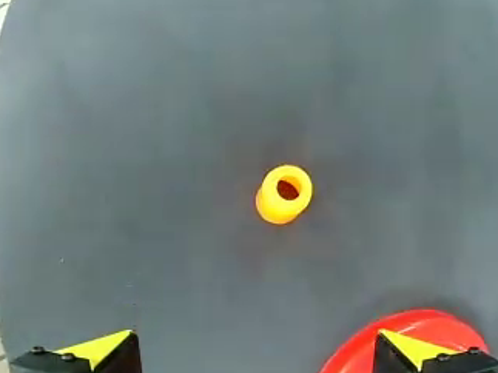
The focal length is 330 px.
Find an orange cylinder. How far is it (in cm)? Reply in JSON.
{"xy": [284, 193], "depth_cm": 19.1}
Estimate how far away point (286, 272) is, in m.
0.227
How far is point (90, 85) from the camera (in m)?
0.227
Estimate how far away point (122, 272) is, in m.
0.219
